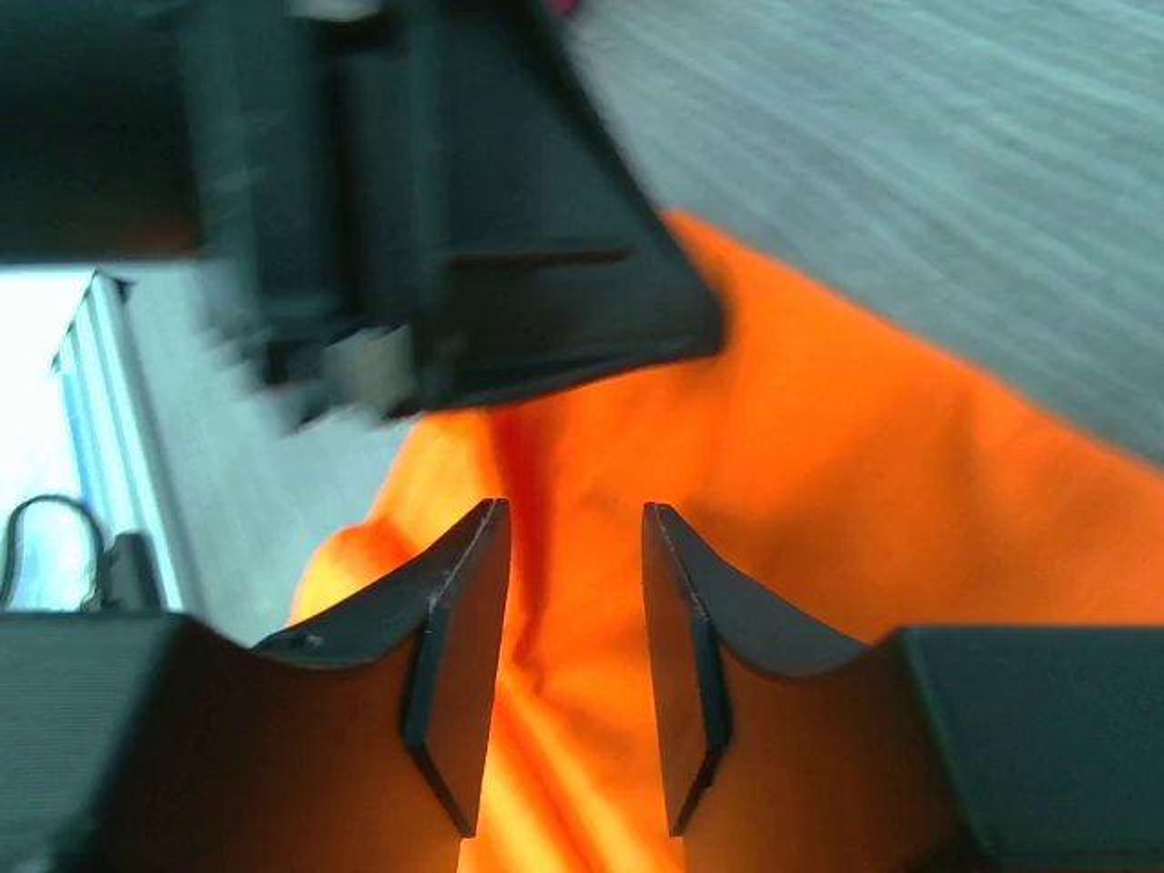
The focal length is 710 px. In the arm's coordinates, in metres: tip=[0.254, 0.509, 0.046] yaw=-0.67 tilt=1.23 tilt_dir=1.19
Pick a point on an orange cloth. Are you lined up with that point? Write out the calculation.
Orange cloth: at (866, 473)
Where the gripper would land, going straight down: (634, 532)
Gap right in the picture ~ 0.054 m
Gap up in the picture ~ 0.007 m
Picture right, in the arm's axes = (cos(yaw), sin(yaw)) = (cos(-0.67), sin(-0.67)) = (0.784, -0.621)
Picture up, in the arm's axes = (-sin(yaw), cos(yaw)) = (0.621, 0.784)
Move = gap right * picture right + gap up * picture up = 0.054 * (0.784, -0.621) + 0.007 * (0.621, 0.784) = (0.047, -0.028) m
Goal = tip + move = (0.254, 0.509) + (0.047, -0.028) = (0.301, 0.481) m
Length of the move = sqrt(0.047**2 + (-0.028)**2) = 0.055 m
Lined up (within 0.02 m)? 0.055 >= 0.02, so no
